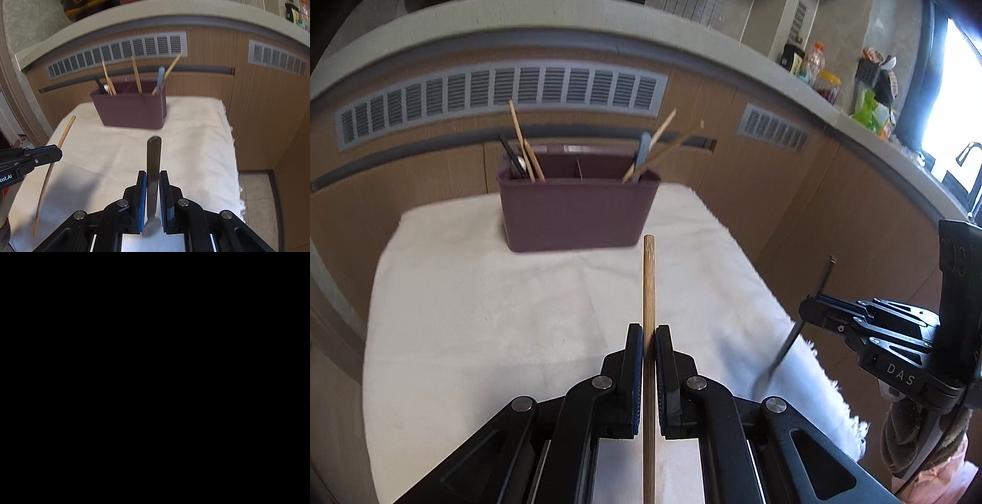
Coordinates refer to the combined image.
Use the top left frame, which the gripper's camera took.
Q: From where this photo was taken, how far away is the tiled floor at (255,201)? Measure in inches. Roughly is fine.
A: 23 in
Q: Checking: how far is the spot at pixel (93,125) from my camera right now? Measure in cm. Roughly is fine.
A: 41 cm
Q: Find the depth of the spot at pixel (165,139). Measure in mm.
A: 327 mm
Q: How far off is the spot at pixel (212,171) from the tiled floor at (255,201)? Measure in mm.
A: 676 mm
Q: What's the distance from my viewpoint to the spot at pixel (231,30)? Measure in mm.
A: 299 mm
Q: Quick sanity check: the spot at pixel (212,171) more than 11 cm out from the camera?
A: yes
